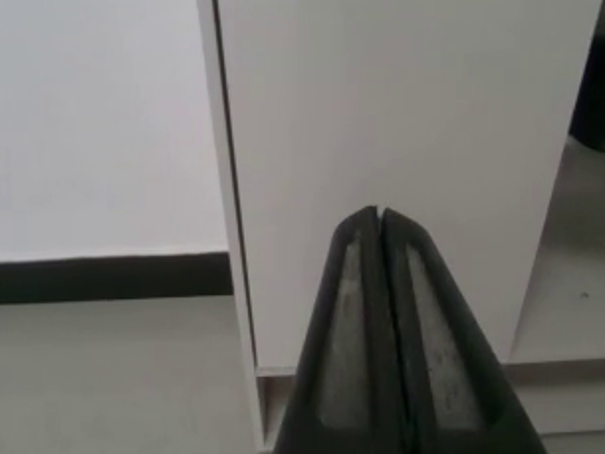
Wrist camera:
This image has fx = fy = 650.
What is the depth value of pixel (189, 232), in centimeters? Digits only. 82.1
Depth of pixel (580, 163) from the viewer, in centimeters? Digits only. 80.8
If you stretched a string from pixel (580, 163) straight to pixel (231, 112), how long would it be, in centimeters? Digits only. 54.9
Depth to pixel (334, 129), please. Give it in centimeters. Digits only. 44.4
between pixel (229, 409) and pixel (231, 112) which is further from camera pixel (229, 409)
